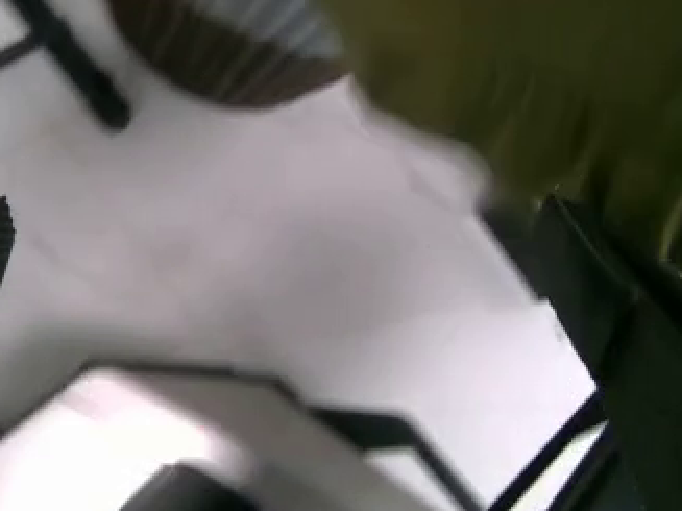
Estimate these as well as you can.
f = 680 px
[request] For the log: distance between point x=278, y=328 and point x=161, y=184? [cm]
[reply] Looks like 22 cm.
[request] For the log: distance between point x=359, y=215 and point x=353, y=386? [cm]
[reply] Looks like 22 cm.
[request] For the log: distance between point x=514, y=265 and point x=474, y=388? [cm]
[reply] Looks like 19 cm.
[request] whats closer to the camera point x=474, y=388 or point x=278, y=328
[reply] Point x=278, y=328 is in front.
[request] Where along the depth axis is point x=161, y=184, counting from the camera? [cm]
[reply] The depth is 78 cm.
